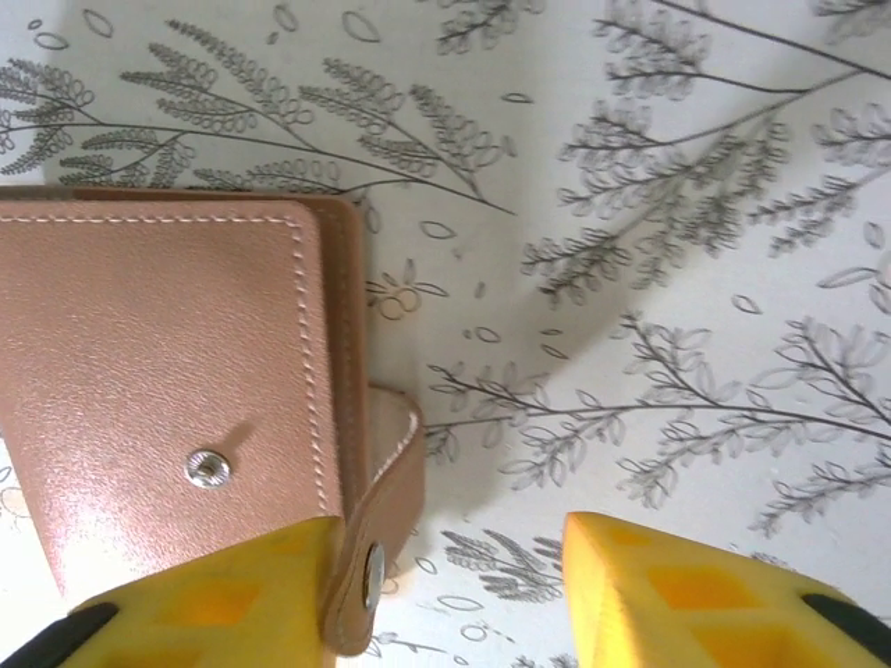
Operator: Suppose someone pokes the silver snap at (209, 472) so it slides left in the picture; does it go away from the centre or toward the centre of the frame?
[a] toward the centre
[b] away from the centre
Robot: [b]
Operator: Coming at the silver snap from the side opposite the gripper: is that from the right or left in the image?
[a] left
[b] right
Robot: [a]
